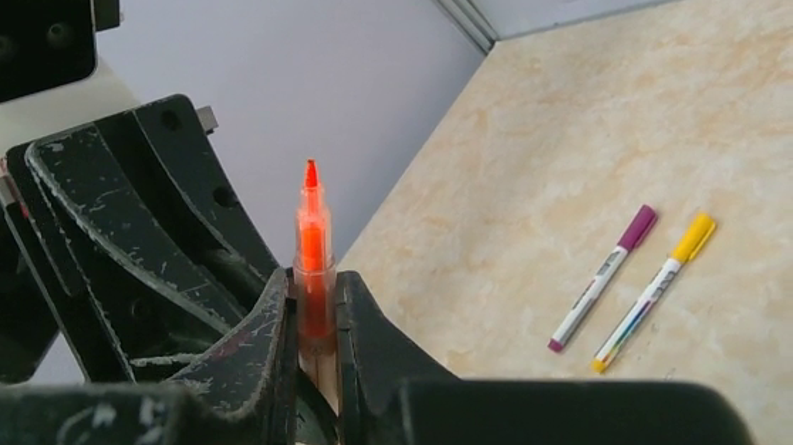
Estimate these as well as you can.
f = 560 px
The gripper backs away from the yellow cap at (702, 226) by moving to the left.
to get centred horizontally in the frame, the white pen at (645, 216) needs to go left.
